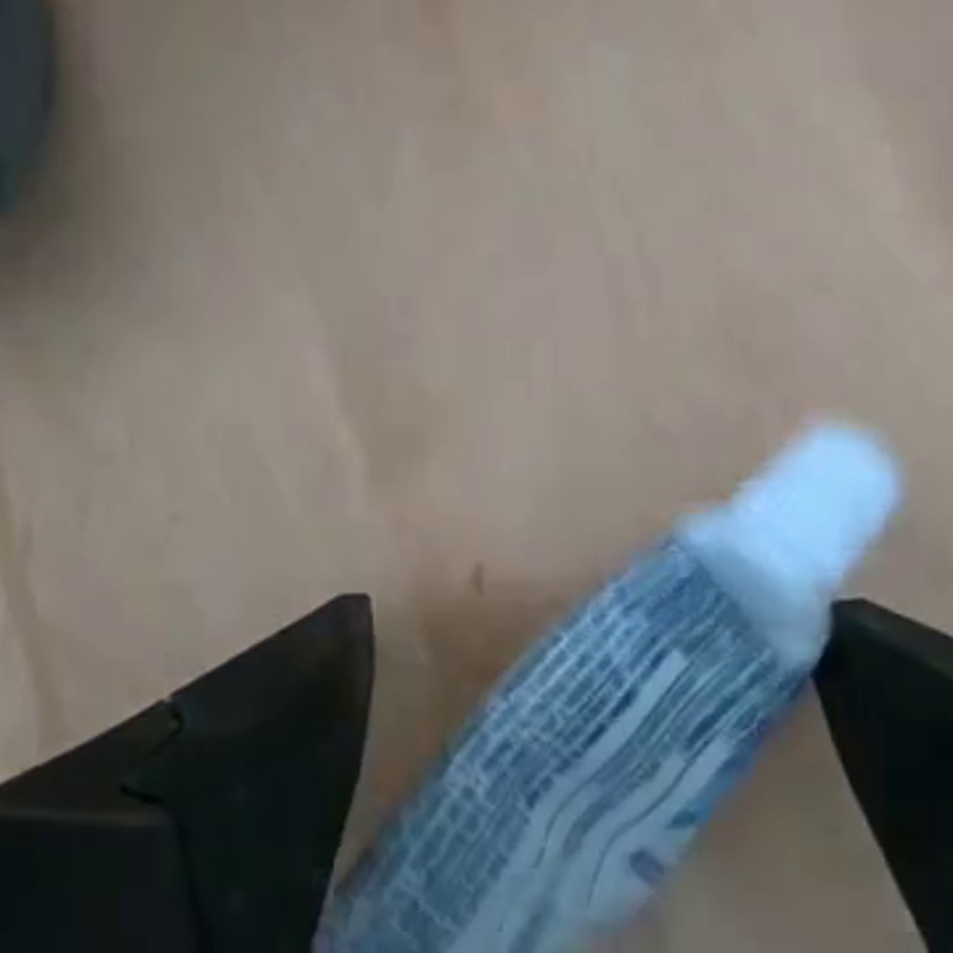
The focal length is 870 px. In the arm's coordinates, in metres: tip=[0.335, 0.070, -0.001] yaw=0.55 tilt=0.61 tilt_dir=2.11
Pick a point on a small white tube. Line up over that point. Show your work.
Small white tube: pixel (636, 702)
Where the gripper would land: (590, 633)
Error right in the picture ≈ 0.003 m
Error up in the picture ≈ -0.009 m
Picture right, in the arm's axes = (cos(yaw), sin(yaw)) = (cos(0.55), sin(0.55)) = (0.853, 0.523)
Picture up, in the arm's axes = (-sin(yaw), cos(yaw)) = (-0.523, 0.853)
Move = error right * picture right + error up * picture up = 0.003 * (0.853, 0.523) + (-0.009) * (-0.523, 0.853) = (0.007, -0.006) m
Target = tip + move = (0.335, 0.070) + (0.007, -0.006) = (0.342, 0.064) m
Length of the move = sqrt(0.007^2 + (-0.006)^2) = 0.009 m
Already lined up (within 0.02 m)? 0.009 < 0.02, so yes
